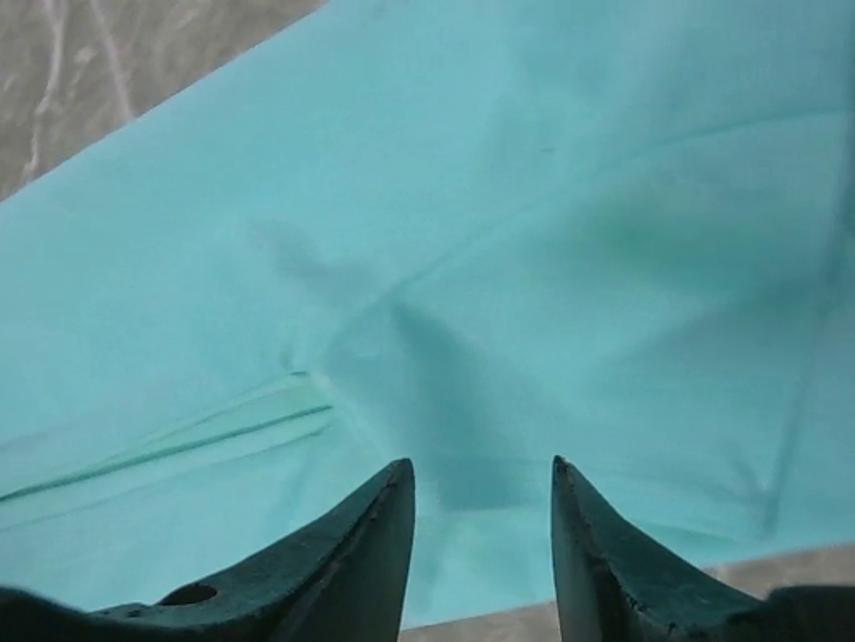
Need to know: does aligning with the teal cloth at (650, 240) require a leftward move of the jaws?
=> no
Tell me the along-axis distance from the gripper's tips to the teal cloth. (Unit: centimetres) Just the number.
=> 9.8
